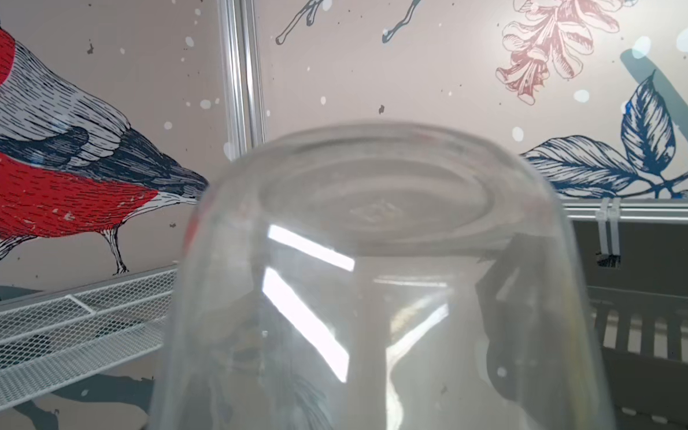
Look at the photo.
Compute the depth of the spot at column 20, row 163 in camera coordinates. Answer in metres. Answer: 0.432 metres
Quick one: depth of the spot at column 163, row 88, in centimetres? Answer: 52.8 centimetres
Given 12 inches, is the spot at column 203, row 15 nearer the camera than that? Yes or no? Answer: no
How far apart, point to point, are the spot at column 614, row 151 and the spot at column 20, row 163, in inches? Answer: 22.9 inches
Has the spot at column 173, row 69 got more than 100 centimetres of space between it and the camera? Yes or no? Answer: no
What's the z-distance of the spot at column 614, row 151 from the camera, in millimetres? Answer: 319 millimetres
